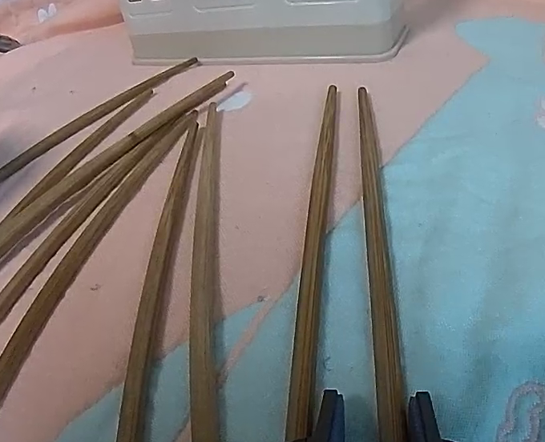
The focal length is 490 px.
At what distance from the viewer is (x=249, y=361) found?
0.470ft

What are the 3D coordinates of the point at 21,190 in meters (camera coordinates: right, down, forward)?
(-0.141, -0.020, 0.250)

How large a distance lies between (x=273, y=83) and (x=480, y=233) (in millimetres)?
155

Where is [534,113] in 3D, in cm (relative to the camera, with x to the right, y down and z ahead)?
(12.2, -5.5, 20.9)

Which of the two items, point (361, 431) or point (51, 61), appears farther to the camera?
point (51, 61)

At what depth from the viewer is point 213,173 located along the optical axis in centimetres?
21.5

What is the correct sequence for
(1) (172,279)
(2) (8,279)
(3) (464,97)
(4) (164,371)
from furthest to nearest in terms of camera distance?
(3) (464,97) → (2) (8,279) → (1) (172,279) → (4) (164,371)

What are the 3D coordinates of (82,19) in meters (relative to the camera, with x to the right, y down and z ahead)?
(-0.198, -0.203, 0.442)

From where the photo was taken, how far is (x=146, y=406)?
139mm

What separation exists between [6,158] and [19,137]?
25mm

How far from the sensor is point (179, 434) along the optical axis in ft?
0.429

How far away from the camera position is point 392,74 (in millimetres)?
255

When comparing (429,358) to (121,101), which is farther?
(121,101)

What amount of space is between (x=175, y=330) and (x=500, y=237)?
0.375 feet

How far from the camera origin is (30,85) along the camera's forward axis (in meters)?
0.374

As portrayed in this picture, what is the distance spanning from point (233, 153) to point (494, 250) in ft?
0.408

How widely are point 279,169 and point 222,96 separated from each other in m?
0.085

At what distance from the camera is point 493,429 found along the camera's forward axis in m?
0.109

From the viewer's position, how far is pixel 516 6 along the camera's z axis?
0.309 metres

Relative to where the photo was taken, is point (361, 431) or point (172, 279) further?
point (172, 279)

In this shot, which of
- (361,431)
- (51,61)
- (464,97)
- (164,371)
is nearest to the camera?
(361,431)

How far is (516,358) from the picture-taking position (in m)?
0.121

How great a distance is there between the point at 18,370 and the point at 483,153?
0.665 feet
